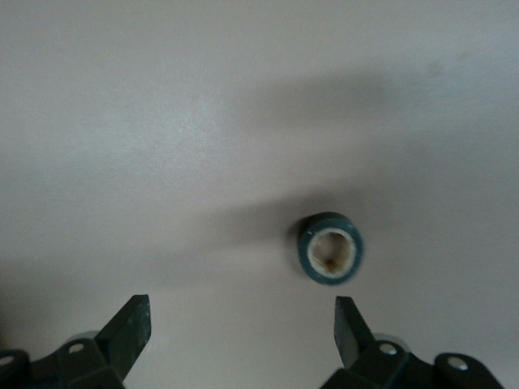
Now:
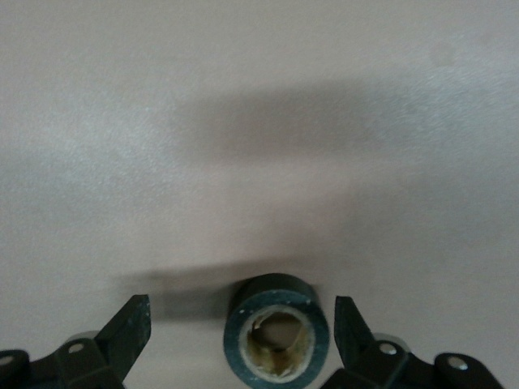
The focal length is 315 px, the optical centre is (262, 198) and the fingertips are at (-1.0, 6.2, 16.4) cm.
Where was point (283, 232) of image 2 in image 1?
[327, 178]
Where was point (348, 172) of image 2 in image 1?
[371, 134]
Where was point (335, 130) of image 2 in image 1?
[360, 103]
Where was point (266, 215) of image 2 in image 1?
[309, 165]
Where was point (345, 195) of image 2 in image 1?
[370, 151]
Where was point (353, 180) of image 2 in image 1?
[376, 139]
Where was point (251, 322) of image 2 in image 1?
[315, 239]
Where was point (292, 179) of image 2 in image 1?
[326, 141]
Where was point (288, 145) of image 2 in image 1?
[322, 116]
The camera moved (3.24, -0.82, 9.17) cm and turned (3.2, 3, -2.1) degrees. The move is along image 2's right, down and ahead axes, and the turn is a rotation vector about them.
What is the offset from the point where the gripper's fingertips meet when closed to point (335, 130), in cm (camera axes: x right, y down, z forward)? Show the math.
In image 1: (360, 103)
Lens distortion: small
Corrected for the turn = (360, 103) rotated by (-3.2, -3, 2.1) degrees = (344, 126)
Disparity in x = 344 - 335 = 9 px, too small to triangulate
Depth ≈ 14.5 cm
Right of the camera = (x - centre x) * depth / focal length = (335 - 262) * 14.5 / 315 = 3.4 cm
Down from the camera = (y - centre y) * depth / focal length = (130 - 198) * 14.5 / 315 = -3.1 cm
Offset = (right, down, depth) - fingertips = (3.4, -3.1, 14.5) - (-1.0, 6.2, 16.4) = (4.4, -9.3, -1.9) cm
Between the fingers? no
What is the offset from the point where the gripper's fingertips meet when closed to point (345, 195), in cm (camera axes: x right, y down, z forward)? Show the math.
In image 1: (370, 151)
Lens distortion: too large to triangulate
Depth ≈ 15.0 cm
Right of the camera = (x - centre x) * depth / focal length = (345 - 262) * 15.0 / 315 = 4.0 cm
Down from the camera = (y - centre y) * depth / focal length = (195 - 198) * 15.0 / 315 = -0.1 cm
Offset = (right, down, depth) - fingertips = (4.0, -0.1, 15.0) - (-1.0, 6.2, 16.4) = (5.0, -6.3, -1.4) cm
Between the fingers? no
